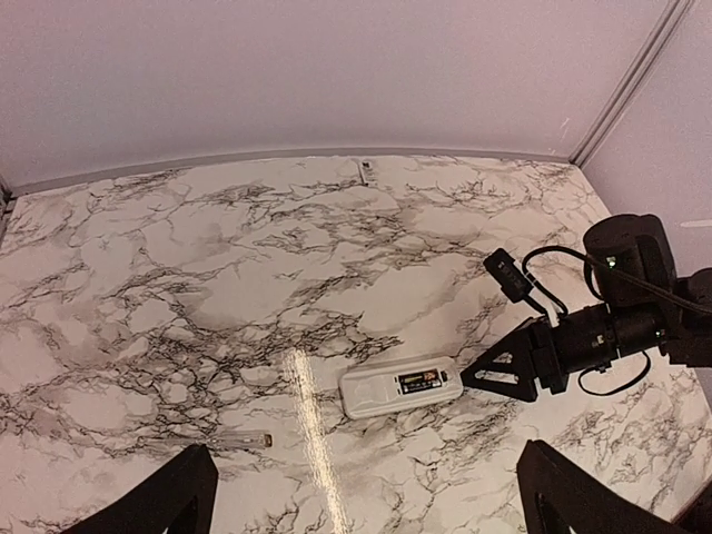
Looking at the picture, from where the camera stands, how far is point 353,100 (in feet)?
1.784

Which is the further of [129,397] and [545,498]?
[129,397]

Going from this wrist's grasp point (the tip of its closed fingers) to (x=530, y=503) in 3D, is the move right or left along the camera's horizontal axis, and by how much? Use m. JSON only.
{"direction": "right", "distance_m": 0.045}

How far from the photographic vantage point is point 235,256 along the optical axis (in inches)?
17.60

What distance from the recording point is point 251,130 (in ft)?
1.778

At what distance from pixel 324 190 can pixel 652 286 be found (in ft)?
1.418

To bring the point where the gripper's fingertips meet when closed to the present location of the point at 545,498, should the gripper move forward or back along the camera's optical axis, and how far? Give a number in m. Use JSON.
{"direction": "back", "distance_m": 0.017}

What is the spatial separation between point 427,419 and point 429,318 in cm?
12.5

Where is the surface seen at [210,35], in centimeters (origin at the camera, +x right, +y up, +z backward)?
(-19.6, 31.0, -39.1)

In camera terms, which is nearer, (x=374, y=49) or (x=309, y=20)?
(x=309, y=20)

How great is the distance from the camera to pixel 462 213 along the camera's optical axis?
566 millimetres

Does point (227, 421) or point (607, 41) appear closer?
point (227, 421)

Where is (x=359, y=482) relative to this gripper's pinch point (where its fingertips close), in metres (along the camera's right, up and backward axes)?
(-0.004, -0.152, -0.241)

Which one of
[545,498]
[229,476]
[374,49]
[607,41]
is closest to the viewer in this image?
[545,498]

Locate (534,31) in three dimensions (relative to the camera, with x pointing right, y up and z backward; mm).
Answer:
(281, 398, -483)

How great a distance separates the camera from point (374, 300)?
0.451 m

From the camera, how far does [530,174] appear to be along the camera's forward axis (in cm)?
67.5

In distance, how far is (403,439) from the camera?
0.366 m

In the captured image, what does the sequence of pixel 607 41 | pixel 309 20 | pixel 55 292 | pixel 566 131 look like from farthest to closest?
pixel 566 131 → pixel 607 41 → pixel 309 20 → pixel 55 292

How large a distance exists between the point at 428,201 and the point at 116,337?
469mm

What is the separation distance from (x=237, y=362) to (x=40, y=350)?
0.823 ft

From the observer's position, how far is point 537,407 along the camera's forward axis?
41.2 cm

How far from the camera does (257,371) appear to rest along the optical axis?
377 mm

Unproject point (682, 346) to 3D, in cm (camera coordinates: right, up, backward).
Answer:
(25.9, -5.8, -22.5)

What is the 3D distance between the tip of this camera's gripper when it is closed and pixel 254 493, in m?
0.285

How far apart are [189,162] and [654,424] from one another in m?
0.823

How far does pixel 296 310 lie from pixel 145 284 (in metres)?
0.189
